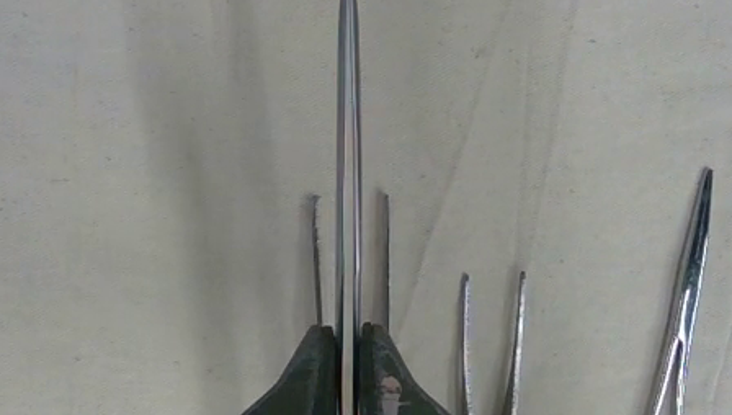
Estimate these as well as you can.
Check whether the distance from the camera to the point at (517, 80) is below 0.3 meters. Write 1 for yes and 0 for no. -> 1
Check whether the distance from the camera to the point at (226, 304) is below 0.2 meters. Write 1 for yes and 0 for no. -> 1
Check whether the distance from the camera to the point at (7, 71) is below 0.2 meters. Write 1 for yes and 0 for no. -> 1
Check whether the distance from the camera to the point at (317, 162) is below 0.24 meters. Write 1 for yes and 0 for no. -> 1
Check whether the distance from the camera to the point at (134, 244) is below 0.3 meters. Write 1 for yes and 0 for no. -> 1
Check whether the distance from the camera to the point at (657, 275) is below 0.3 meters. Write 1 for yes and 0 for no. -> 1
